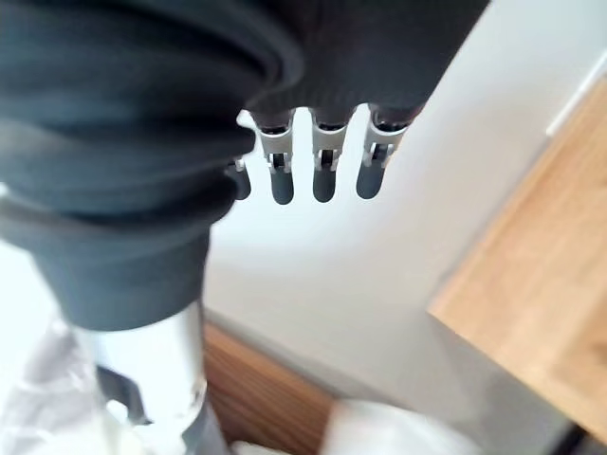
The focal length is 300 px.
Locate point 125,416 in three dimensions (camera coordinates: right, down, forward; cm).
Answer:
(-4.9, 5.3, 9.1)

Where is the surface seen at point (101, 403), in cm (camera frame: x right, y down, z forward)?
(-11.9, 10.2, 19.0)

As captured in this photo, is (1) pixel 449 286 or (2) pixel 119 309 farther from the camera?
(1) pixel 449 286

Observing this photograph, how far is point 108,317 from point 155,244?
0.027 meters

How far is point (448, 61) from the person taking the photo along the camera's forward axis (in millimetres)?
71

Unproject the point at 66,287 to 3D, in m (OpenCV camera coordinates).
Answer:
(-0.048, 0.010, 0.065)

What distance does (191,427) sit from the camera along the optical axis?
0.113 m

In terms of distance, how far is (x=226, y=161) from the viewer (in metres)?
0.063

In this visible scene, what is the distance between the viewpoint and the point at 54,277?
62 mm

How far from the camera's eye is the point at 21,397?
0.609 ft

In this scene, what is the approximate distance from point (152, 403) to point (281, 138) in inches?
4.53

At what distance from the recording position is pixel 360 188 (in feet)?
0.545

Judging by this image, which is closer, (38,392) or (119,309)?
(119,309)

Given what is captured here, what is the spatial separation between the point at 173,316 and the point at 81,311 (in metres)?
0.021

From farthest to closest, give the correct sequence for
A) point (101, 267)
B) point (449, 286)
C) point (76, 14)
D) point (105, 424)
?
1. point (449, 286)
2. point (105, 424)
3. point (101, 267)
4. point (76, 14)

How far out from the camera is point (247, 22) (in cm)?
4.7

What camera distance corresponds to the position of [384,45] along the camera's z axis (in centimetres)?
6.3

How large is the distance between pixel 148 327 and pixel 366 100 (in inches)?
3.24

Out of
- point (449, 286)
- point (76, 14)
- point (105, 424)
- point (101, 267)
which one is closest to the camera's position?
point (76, 14)

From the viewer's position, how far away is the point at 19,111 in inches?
1.76

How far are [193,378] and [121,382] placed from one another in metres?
0.020

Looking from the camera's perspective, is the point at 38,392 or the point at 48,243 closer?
the point at 48,243
